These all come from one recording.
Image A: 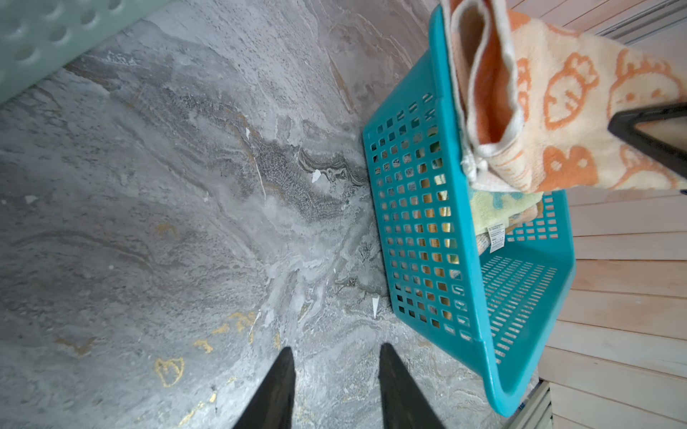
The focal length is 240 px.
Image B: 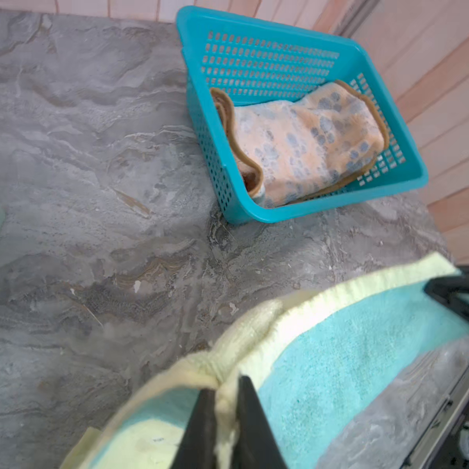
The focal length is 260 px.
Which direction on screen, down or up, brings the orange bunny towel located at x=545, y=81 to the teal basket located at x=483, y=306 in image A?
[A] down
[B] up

[A] down

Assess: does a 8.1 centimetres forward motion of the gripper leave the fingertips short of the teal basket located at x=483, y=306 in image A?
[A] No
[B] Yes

[A] No

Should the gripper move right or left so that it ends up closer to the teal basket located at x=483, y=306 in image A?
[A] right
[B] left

[A] right

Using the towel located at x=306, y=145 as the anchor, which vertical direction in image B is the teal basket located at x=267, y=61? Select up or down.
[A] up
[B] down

[A] up

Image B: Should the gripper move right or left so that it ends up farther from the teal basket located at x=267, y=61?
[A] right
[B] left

[B] left

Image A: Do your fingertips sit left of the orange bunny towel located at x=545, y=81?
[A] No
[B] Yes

[B] Yes

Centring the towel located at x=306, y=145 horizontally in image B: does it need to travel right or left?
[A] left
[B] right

[A] left

